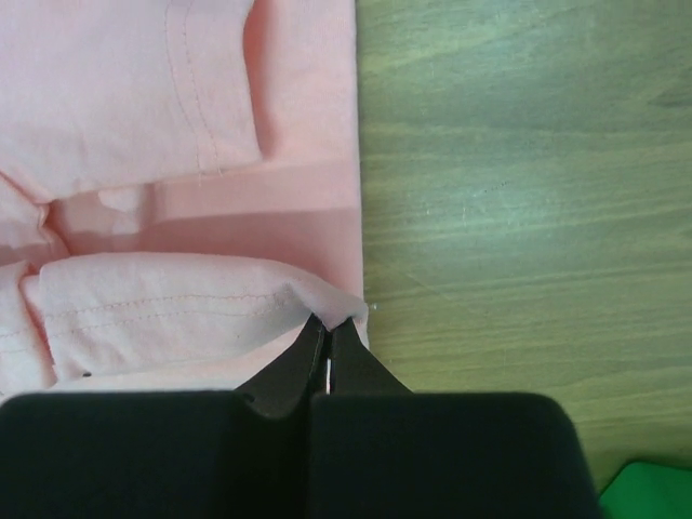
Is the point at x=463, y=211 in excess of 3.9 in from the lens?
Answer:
Yes
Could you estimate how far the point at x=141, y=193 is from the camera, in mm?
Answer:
167
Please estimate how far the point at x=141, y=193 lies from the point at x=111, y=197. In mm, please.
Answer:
11
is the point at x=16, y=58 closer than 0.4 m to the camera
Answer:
Yes
